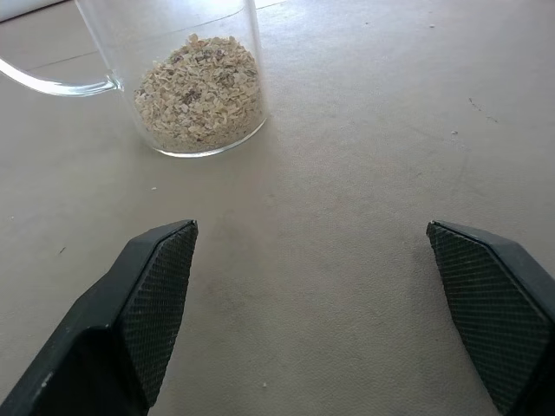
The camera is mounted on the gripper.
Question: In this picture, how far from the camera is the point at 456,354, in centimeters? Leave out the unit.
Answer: 8.8

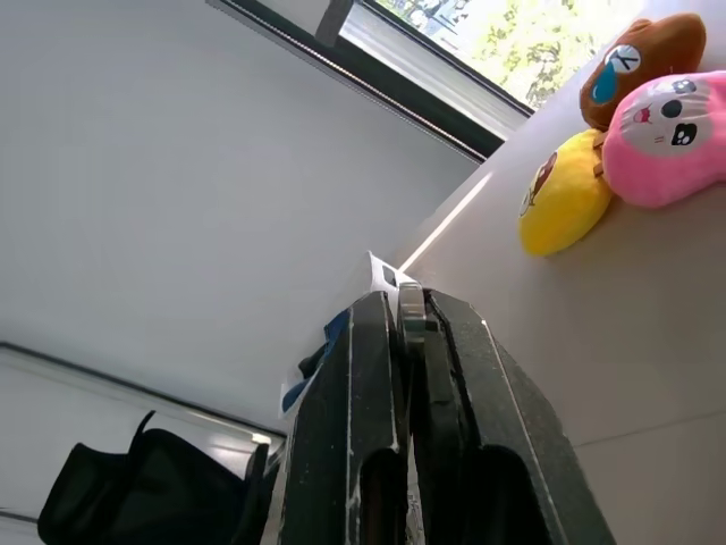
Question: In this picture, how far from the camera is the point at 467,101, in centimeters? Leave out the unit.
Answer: 89.7

